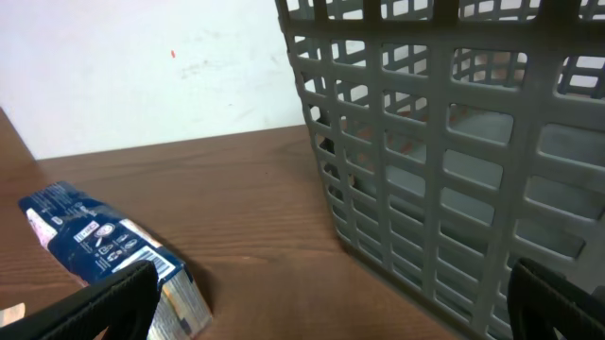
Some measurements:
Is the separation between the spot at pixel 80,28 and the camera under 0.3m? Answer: no
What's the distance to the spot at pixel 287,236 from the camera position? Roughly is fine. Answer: about 0.36m
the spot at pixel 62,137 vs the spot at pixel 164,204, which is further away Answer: the spot at pixel 62,137
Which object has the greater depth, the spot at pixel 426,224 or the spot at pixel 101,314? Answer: the spot at pixel 426,224
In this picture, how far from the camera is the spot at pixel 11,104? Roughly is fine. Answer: about 0.58m
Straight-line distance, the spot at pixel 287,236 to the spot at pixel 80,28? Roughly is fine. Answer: about 0.51m
